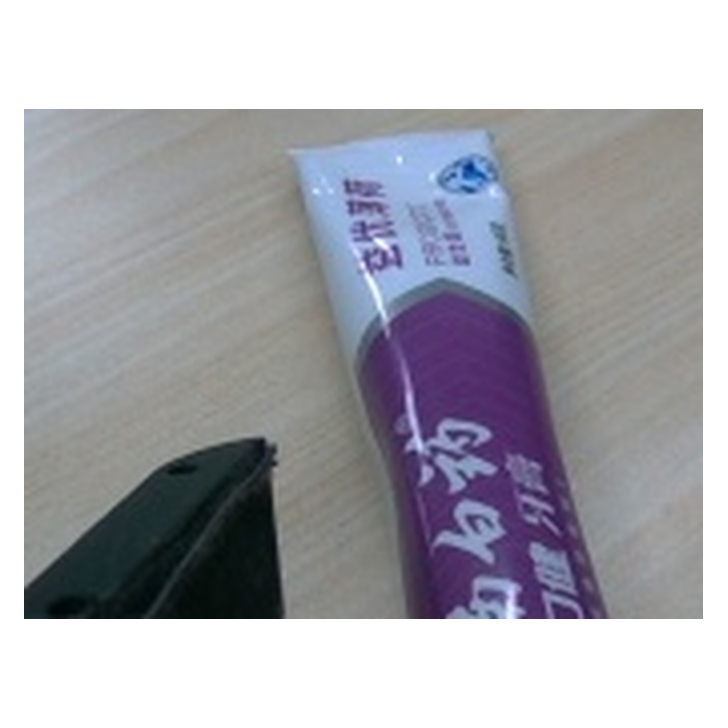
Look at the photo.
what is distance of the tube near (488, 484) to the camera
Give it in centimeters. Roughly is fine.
Looking through the camera, the tube near (488, 484) is about 12 centimetres away.
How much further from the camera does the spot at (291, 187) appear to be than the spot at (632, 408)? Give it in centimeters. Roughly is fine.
Compared with the spot at (632, 408), the spot at (291, 187) is farther from the lens by 5 centimetres.
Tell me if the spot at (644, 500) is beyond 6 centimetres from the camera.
Yes
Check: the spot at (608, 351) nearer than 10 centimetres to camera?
No
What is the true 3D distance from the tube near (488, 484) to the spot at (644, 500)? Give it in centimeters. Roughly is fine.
A straight line from the tube near (488, 484) to the spot at (644, 500) would be 4 centimetres long.
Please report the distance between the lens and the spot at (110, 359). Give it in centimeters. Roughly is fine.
In this image, the depth of the spot at (110, 359) is roughly 18 centimetres.
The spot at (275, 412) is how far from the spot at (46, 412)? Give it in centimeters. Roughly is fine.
The distance separating the spot at (46, 412) and the spot at (275, 412) is roughly 4 centimetres.
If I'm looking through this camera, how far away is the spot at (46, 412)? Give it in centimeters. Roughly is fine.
The camera sees the spot at (46, 412) at a depth of 18 centimetres.
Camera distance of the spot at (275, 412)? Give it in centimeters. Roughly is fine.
The spot at (275, 412) has a depth from the camera of 17 centimetres.
